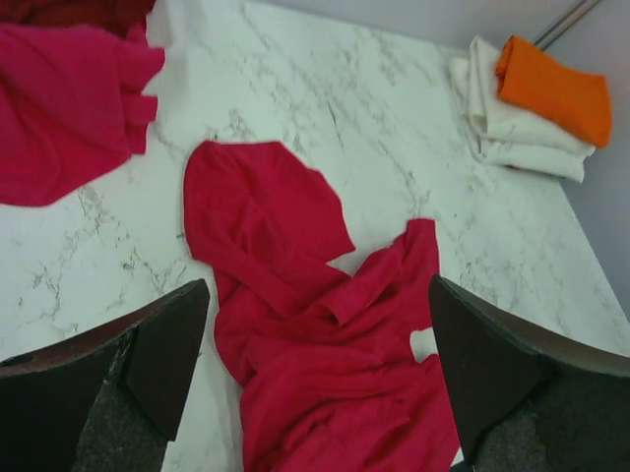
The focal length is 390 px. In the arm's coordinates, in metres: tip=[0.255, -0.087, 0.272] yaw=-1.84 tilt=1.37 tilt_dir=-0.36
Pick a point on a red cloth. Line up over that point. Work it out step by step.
Red cloth: pixel (75, 112)
Spot straight below the gripper: (204, 372)
Gap right in the image ≈ -0.153 m
Gap up in the image ≈ 0.206 m
Image right, in the arm's axes = (cos(yaw), sin(yaw)) = (cos(-1.84), sin(-1.84)) = (-0.266, -0.964)
Image up, in the arm's axes = (-sin(yaw), cos(yaw)) = (0.964, -0.266)
Move = gap right * image right + gap up * image up = -0.153 * (-0.266, -0.964) + 0.206 * (0.964, -0.266) = (0.239, 0.093) m
Goal = tip + move = (0.255, -0.087) + (0.239, 0.093) = (0.494, 0.006) m
Length of the move = sqrt(0.239^2 + 0.093^2) = 0.256 m
Lined up already (within 0.02 m)? 0.256 >= 0.02, so no
